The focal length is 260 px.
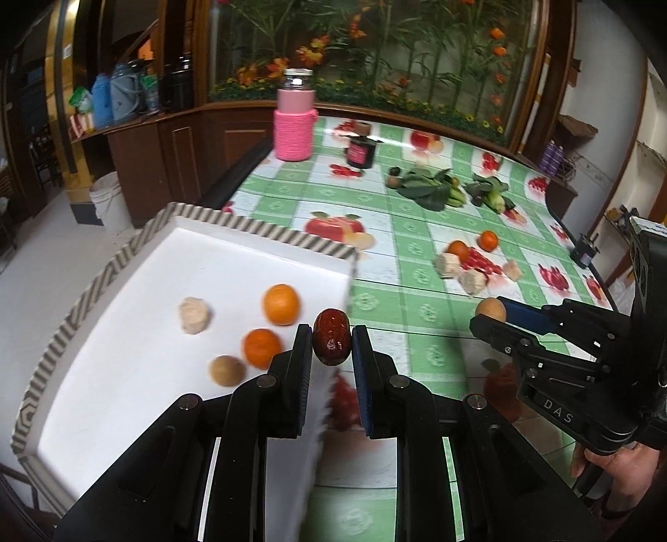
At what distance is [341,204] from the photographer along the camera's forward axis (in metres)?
0.373

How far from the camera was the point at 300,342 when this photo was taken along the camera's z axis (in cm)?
10.4

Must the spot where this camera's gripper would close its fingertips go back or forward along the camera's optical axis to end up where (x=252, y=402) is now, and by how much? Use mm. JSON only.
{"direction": "back", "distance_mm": 63}

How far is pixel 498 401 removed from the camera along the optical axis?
18.1 centimetres

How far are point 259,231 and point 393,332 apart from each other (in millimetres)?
168

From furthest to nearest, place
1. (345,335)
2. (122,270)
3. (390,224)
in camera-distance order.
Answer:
1. (390,224)
2. (122,270)
3. (345,335)

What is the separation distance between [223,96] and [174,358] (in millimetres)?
1388

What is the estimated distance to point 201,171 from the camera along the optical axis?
1.293m

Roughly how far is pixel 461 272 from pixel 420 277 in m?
0.067

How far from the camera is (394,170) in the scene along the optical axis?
1.523 ft

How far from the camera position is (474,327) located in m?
0.161

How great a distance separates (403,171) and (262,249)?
1.242 feet

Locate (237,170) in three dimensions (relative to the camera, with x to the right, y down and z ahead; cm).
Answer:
(-16.6, -18.1, 41.1)

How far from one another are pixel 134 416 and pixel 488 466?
0.215m

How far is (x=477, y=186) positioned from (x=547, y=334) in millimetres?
339

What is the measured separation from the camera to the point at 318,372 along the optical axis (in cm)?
18.8

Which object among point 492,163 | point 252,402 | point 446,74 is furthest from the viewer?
point 446,74

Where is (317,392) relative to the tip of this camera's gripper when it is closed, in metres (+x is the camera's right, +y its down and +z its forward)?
(-0.010, 0.054, 0.046)

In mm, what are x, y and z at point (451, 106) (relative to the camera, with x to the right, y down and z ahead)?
(667, -918, 1089)

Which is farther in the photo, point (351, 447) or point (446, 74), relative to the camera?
point (446, 74)

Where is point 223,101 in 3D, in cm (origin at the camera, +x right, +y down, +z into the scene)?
(-56.4, -90.0, 104.4)

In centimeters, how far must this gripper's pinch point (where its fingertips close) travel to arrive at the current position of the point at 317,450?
9.2

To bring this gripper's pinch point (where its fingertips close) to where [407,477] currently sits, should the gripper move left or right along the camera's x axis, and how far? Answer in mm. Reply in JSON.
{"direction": "right", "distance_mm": 18}

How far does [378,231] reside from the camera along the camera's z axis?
33.8cm

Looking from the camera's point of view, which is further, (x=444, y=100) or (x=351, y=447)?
(x=444, y=100)

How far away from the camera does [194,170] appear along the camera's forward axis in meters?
1.256
